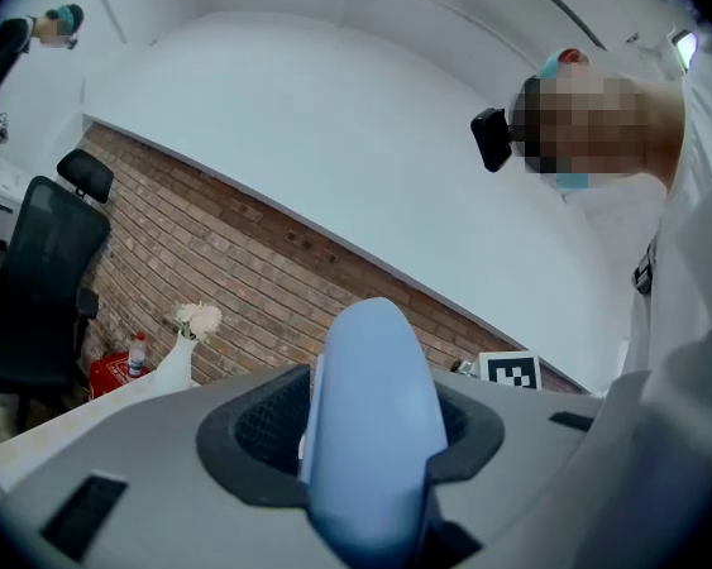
how far away is the surface at (441, 352) from the surface at (435, 182)
Answer in cm.
82.6 cm

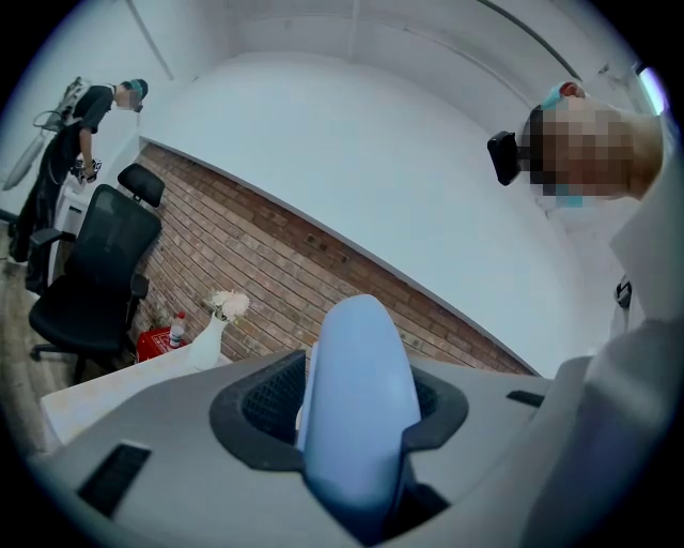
how far away is the surface at (235, 186) from the surface at (298, 314)
Answer in cm.
85.5 cm

